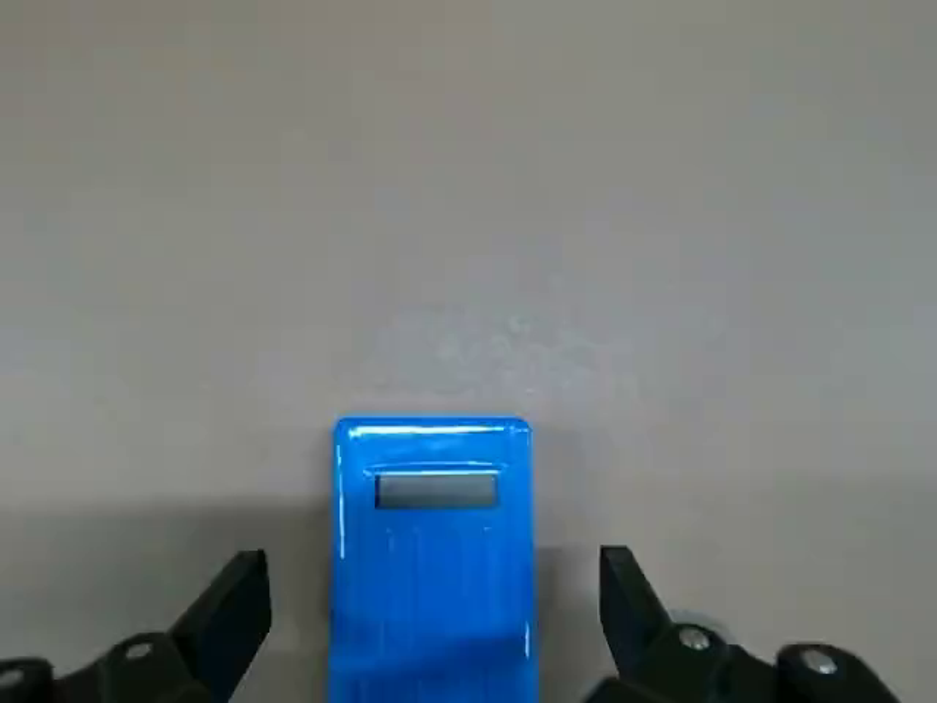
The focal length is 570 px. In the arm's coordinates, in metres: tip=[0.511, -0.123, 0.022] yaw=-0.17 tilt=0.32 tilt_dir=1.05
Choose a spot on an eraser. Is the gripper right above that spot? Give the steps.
Eraser: pixel (432, 549)
Where the gripper would land: (439, 552)
Offset right in the image ≈ -0.002 m
Offset up in the image ≈ 0.003 m
Image right, in the arm's axes = (cos(yaw), sin(yaw)) = (cos(-0.17), sin(-0.17)) = (0.986, -0.169)
Image up, in the arm's axes = (-sin(yaw), cos(yaw)) = (0.169, 0.986)
Move = offset right × image right + offset up × image up = -0.002 × (0.986, -0.169) + 0.003 × (0.169, 0.986) = (-0.001, 0.003) m
Target = tip + move = (0.511, -0.123) + (-0.001, 0.003) = (0.510, -0.120) m
Distance to move = √((-0.001)² + 0.003²) = 0.003 m
Lined up (within 0.02 m)? 0.003 < 0.02, so yes
